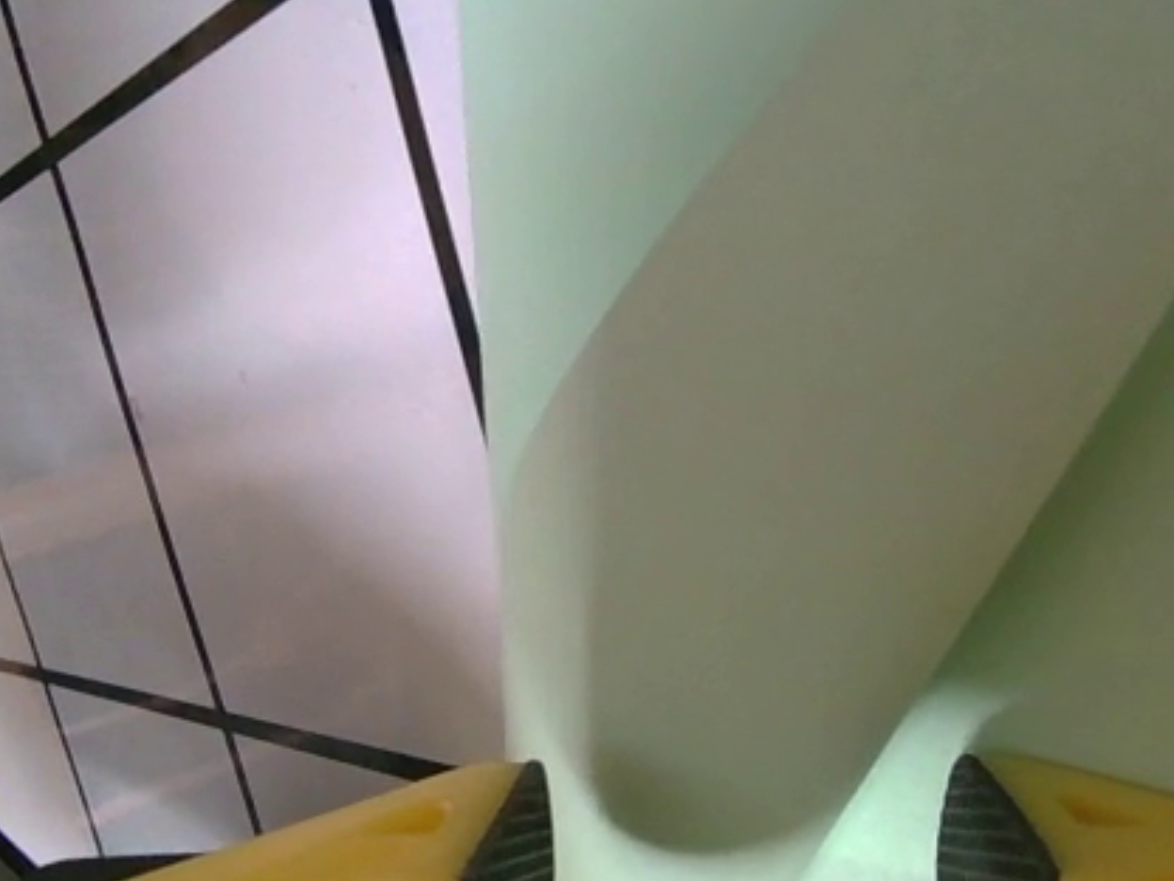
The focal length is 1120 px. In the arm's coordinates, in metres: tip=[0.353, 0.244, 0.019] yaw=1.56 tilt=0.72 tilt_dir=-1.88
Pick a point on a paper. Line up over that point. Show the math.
Paper: at (800, 444)
Going straight down, the gripper lands at: (813, 771)
Gap right in the image ≈ 0.000 m
Gap up in the image ≈ 0.031 m
Image right, in the arm's axes = (cos(yaw), sin(yaw)) = (cos(1.56), sin(1.56)) = (0.011, 1.000)
Image up, in the arm's axes = (-sin(yaw), cos(yaw)) = (-1.000, 0.011)
Move = gap right × image right + gap up × image up = 0.000 × (0.011, 1.000) + 0.031 × (-1.000, 0.011) = (-0.031, 0.000) m
New position = tip + move = (0.353, 0.244) + (-0.031, 0.000) = (0.322, 0.244) m
Length of the move = √((-0.031)² + 0.000²) = 0.031 m
Lined up already (within 0.02 m)? 0.031 ≥ 0.02, so no
